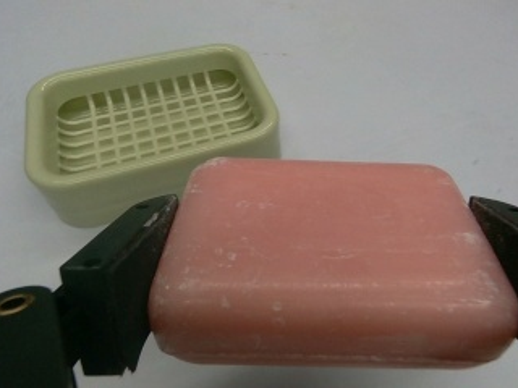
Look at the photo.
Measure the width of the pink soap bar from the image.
Approx. 0.049m
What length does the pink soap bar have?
Approx. 0.071m
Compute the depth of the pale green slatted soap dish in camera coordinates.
Approx. 0.197m
